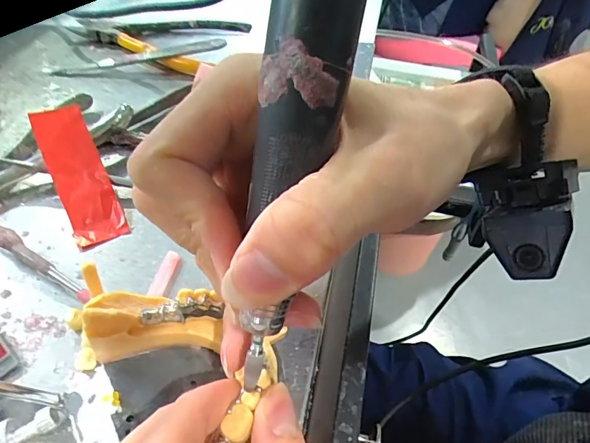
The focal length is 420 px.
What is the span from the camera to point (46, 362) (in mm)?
171

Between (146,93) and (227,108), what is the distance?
8.86 inches

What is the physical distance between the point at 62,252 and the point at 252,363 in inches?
5.19

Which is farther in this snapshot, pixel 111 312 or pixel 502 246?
pixel 502 246

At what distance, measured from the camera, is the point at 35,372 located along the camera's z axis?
168 mm

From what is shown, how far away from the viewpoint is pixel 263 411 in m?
0.130

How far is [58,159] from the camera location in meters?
0.228

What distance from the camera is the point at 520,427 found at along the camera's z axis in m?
0.386

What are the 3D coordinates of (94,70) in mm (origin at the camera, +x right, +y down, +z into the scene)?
(-154, -116, 320)

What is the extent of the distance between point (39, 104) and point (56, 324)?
189mm

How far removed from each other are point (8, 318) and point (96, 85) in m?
0.197

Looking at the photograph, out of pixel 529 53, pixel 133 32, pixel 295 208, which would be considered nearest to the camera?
pixel 295 208

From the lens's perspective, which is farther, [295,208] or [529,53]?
[529,53]

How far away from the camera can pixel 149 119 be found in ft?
0.920

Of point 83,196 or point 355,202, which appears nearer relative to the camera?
point 355,202

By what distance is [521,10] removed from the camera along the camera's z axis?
95.6cm

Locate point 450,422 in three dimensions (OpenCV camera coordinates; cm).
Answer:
(15.1, 19.6, 40.7)

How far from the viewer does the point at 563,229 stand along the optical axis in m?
0.164

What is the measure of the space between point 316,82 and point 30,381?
0.160 metres

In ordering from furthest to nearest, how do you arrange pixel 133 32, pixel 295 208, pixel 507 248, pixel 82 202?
pixel 133 32
pixel 82 202
pixel 507 248
pixel 295 208

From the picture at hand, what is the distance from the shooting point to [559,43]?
2.999ft

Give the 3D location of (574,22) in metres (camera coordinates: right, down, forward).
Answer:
(0.594, -0.421, 0.886)

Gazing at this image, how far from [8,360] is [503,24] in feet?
3.783
